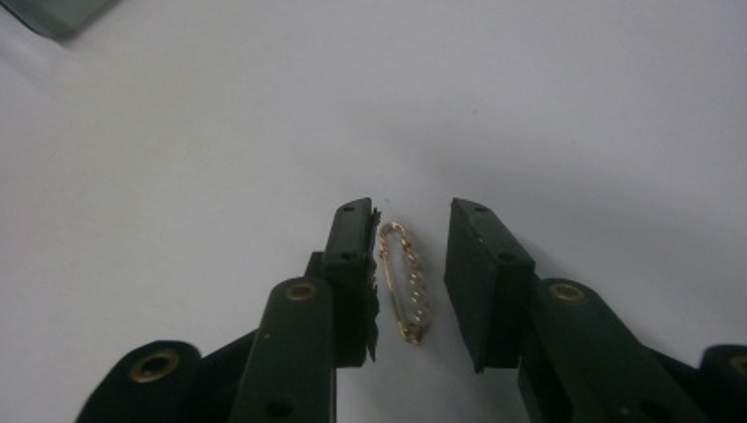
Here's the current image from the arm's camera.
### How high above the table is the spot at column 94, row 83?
0 mm

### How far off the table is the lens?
119 mm

